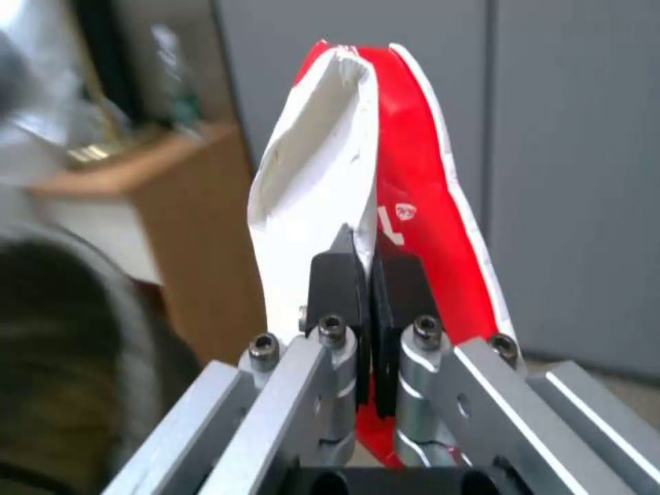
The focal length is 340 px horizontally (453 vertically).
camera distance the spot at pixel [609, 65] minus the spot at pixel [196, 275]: -26.5 cm
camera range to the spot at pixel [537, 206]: 59.4 cm
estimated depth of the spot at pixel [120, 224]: 62.4 cm
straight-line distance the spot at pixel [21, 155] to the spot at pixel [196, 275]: 43.8 cm
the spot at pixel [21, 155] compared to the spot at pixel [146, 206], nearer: the spot at pixel [146, 206]
